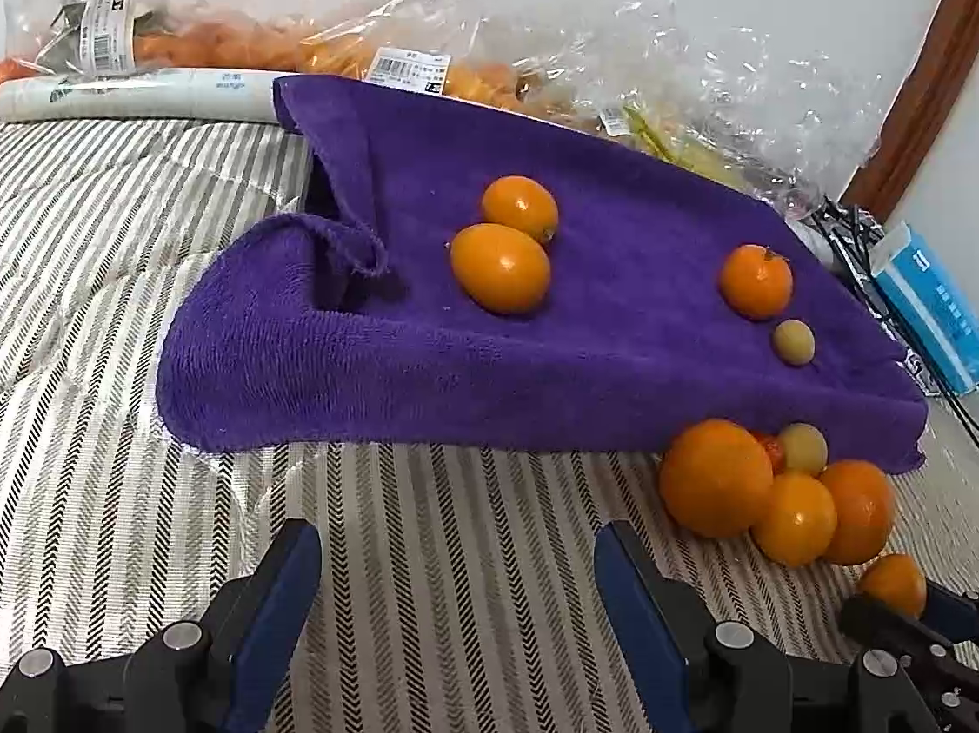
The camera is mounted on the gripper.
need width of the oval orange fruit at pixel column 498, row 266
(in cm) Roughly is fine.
Probably around 4 centimetres.

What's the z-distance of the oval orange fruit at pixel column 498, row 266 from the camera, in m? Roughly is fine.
I'd say 0.19 metres.

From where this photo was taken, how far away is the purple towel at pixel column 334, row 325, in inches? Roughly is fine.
Roughly 5 inches from the viewpoint.

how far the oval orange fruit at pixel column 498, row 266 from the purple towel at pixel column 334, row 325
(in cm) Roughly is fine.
Straight line: 8 centimetres.

